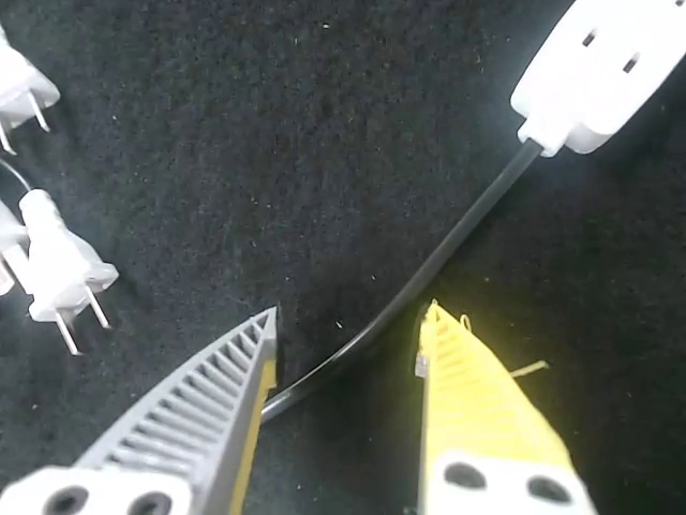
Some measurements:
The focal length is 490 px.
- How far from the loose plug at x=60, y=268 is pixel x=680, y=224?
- Just about 0.170 m.
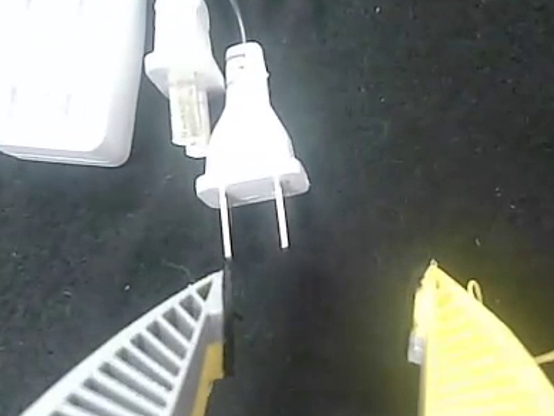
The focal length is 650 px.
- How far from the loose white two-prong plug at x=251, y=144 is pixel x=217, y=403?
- Just about 0.057 m.
